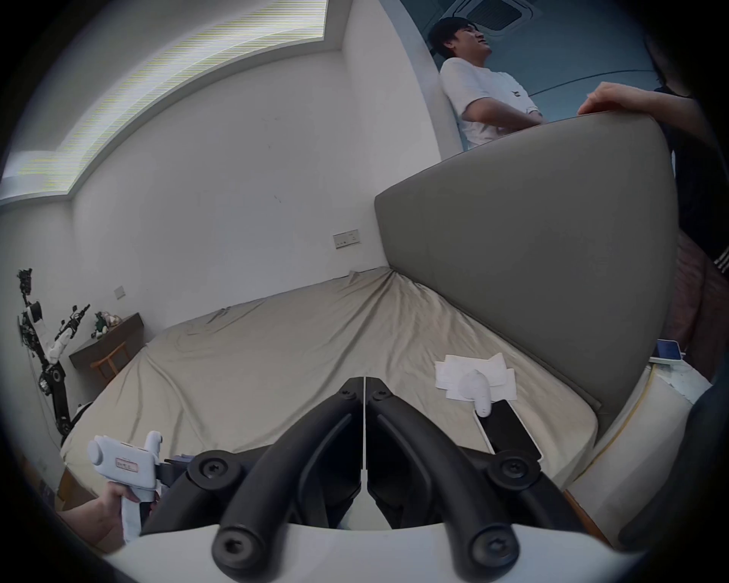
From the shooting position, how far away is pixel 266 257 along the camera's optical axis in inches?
56.01

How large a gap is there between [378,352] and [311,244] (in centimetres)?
107.1

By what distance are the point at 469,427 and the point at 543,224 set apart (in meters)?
0.402

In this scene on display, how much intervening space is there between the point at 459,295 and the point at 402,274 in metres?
0.607

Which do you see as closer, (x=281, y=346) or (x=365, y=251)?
(x=281, y=346)

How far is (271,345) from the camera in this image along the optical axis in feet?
2.614

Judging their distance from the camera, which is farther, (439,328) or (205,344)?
(205,344)

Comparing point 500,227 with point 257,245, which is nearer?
point 500,227

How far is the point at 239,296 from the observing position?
1.456 meters

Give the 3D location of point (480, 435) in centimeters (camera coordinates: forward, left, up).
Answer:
(29.5, -20.8, -25.8)

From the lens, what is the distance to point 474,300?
0.607m

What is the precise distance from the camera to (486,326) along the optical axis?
0.580 meters

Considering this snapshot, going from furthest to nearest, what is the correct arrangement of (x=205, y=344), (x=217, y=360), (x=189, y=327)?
(x=189, y=327) → (x=205, y=344) → (x=217, y=360)

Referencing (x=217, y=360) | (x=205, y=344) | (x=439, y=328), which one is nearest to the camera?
(x=439, y=328)

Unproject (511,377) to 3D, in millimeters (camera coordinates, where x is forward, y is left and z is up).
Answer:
(384, -328, -191)

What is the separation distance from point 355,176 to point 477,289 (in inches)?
47.30

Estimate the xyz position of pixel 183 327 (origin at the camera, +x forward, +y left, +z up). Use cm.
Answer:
(126.2, 138.0, -27.3)

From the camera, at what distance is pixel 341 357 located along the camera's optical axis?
0.635 meters

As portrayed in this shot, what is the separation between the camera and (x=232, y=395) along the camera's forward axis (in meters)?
0.527

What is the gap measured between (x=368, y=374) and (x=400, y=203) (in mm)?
773

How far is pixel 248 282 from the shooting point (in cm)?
144.4

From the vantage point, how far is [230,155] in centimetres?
114.3

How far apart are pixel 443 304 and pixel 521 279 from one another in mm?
411
